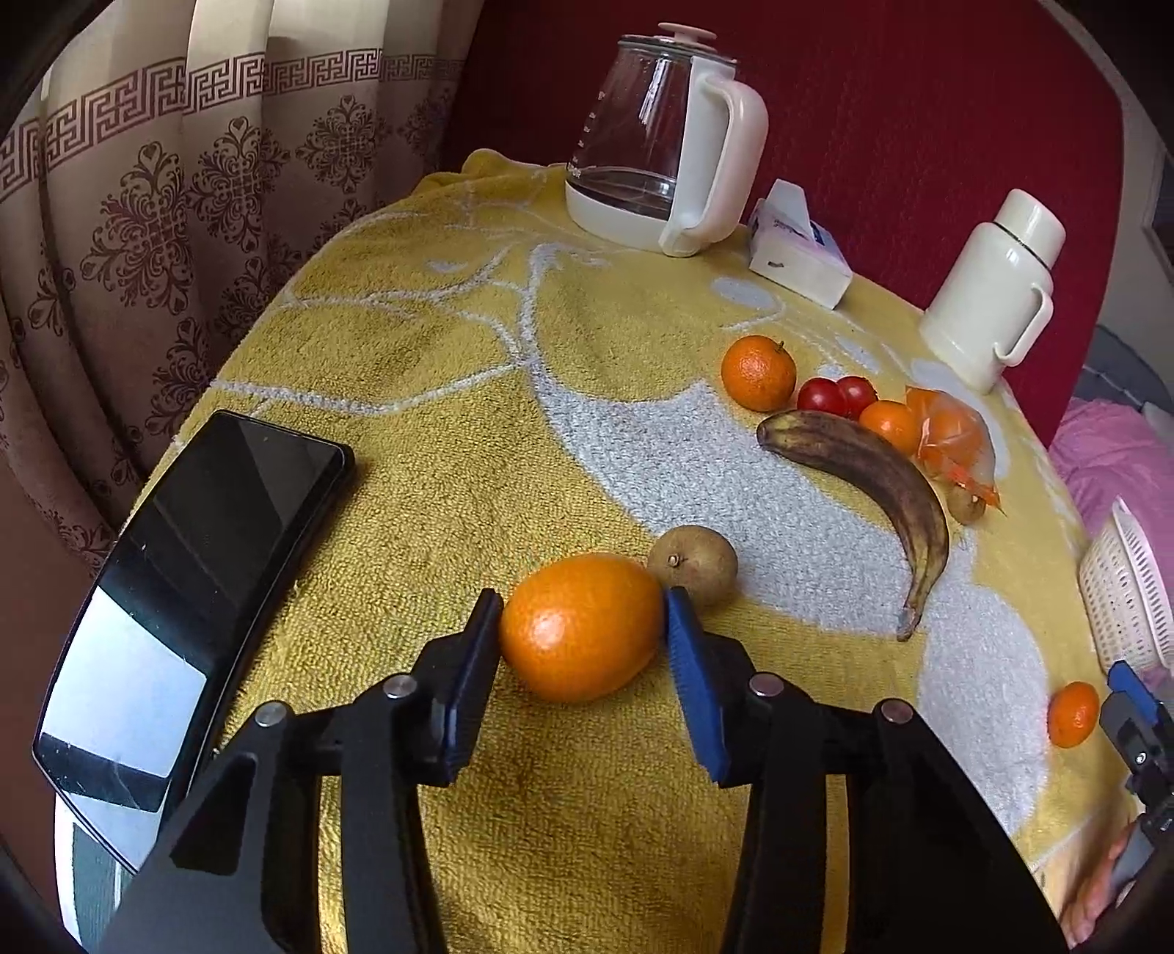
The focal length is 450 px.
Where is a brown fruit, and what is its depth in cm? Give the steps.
Position in the image: (695, 558)
Edge pixels: (658, 539), (735, 587)
Size in the image = sqrt((735 - 658)**2 + (587 - 539)**2) = 91 px
Physical size ~ 2.9 cm
Depth = focal length * physical size / size in the image = 450 * 2.9 / 91 = 14.3 cm
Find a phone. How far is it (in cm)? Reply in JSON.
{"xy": [230, 551], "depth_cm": 10.7}
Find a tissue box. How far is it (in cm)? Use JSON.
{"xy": [792, 253], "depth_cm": 32.6}
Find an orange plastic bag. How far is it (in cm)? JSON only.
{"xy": [955, 448], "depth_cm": 19.3}
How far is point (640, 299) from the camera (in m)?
0.261
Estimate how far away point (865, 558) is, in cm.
17.3
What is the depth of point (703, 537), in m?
0.136
